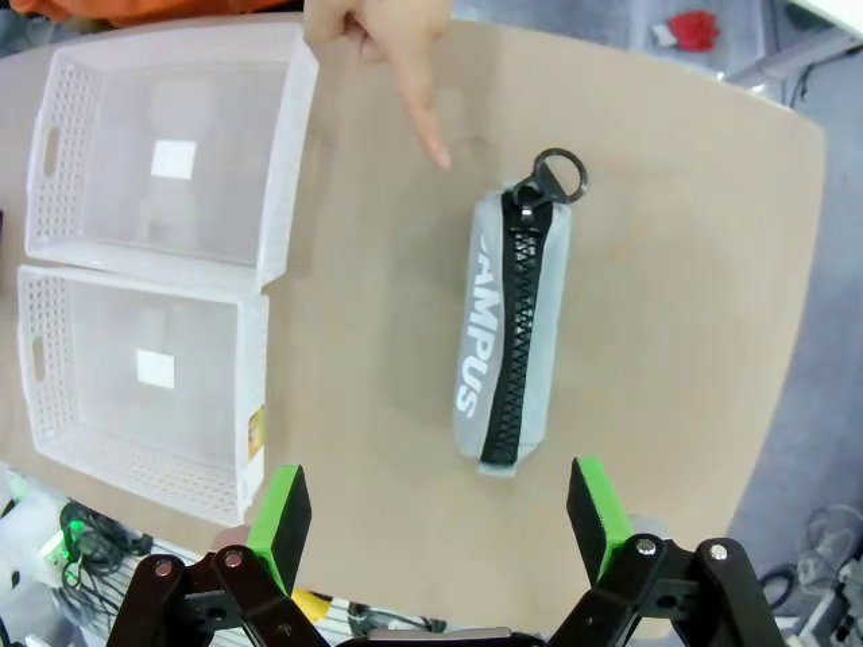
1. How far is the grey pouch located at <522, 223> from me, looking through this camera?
It's about 31.2 cm away.
